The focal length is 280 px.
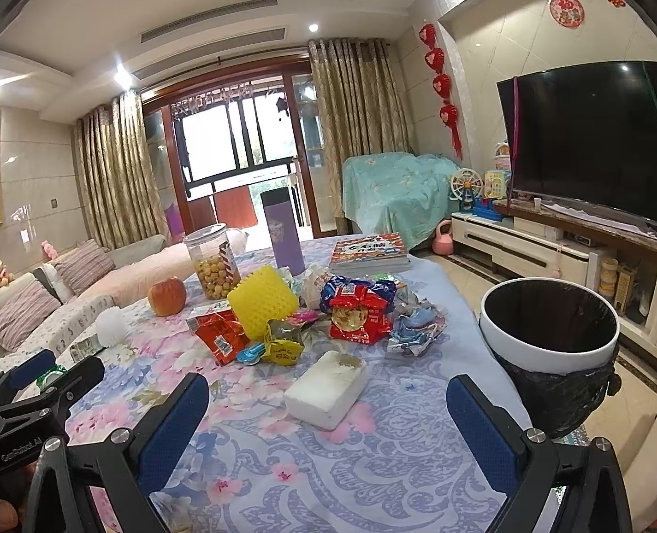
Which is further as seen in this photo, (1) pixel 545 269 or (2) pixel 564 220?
(1) pixel 545 269

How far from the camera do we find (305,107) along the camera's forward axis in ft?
8.34

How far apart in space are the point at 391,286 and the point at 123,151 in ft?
9.43

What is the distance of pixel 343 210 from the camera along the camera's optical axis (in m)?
2.64

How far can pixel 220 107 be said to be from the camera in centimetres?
330.3

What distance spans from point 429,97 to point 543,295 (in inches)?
97.24

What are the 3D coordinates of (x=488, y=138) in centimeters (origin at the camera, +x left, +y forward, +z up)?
(-111.8, 163.0, 93.1)

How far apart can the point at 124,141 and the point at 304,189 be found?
190.4 centimetres

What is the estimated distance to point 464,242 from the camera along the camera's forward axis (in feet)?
5.71

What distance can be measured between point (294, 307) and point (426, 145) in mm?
2563

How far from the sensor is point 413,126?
255.4cm

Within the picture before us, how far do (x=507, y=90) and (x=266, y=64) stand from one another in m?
2.17

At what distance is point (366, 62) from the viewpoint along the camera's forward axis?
2283 millimetres

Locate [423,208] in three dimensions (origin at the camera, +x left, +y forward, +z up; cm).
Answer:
(-65.2, 186.2, 40.9)

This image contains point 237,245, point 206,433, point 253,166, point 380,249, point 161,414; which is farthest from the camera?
point 253,166

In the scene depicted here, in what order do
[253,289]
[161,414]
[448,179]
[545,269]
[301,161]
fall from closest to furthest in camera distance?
[161,414], [253,289], [545,269], [448,179], [301,161]

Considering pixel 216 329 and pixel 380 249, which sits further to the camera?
pixel 380 249

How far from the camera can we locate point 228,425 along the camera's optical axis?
24.2 centimetres

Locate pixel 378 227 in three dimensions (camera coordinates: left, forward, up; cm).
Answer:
(-35.3, 197.6, 27.6)

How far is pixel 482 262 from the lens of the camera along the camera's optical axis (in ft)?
5.36

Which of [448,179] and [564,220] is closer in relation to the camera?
[564,220]

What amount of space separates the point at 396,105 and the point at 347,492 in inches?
118.14

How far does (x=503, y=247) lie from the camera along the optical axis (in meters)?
1.37
